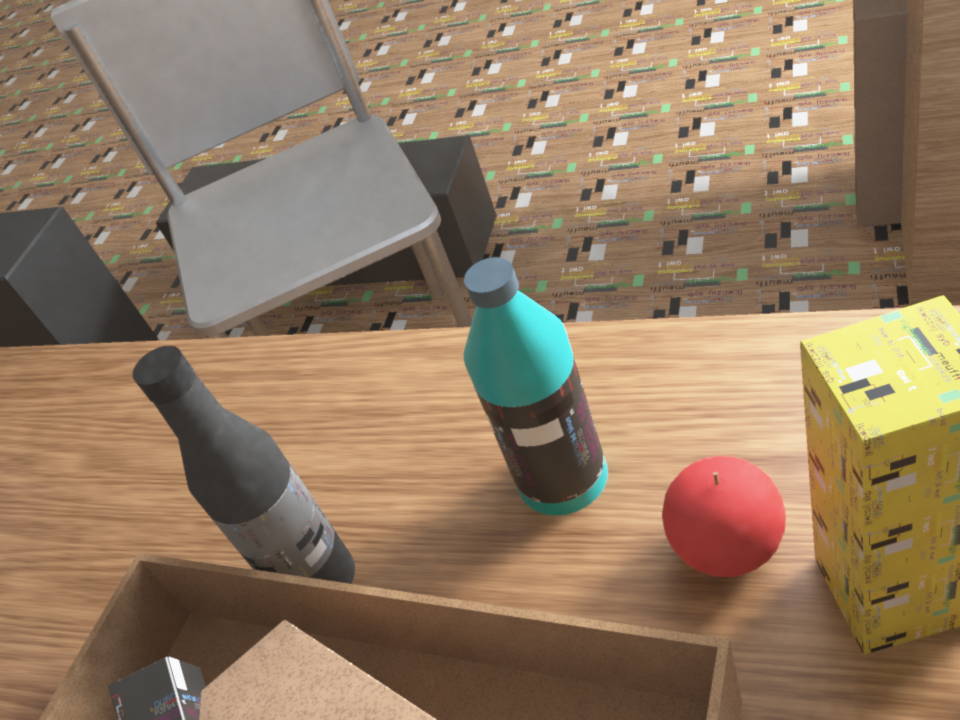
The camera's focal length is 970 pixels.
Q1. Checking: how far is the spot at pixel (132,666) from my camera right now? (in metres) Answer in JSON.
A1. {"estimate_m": 0.660}

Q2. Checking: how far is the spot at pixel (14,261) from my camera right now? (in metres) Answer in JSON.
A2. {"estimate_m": 1.665}

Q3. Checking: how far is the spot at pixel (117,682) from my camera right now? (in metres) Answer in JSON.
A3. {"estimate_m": 0.549}

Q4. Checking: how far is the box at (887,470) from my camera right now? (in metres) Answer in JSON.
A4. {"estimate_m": 0.440}

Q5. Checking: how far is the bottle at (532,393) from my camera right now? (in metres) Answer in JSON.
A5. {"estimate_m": 0.595}

